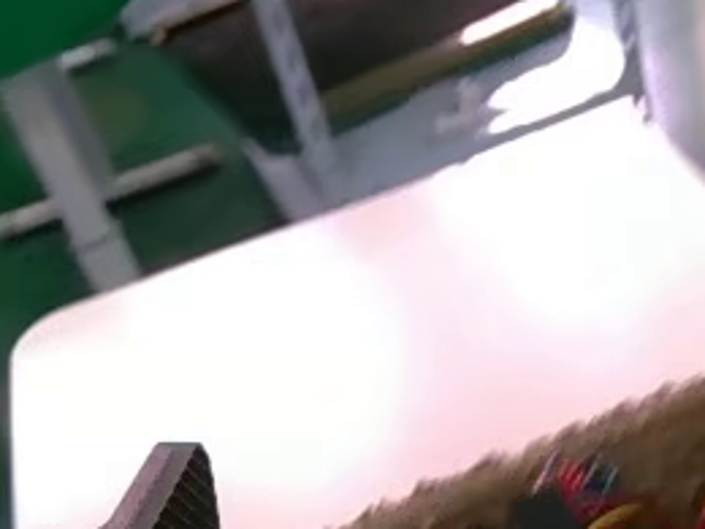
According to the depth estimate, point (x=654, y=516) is 340mm from the camera.
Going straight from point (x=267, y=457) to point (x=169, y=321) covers 218mm.
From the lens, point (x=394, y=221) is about 1056mm away.
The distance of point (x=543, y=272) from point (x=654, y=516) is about 602mm.
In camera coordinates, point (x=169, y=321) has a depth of 1023mm.
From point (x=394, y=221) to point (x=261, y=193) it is 1548mm.
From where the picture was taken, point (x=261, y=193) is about 2585mm away.
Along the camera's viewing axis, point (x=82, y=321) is 1061mm out.
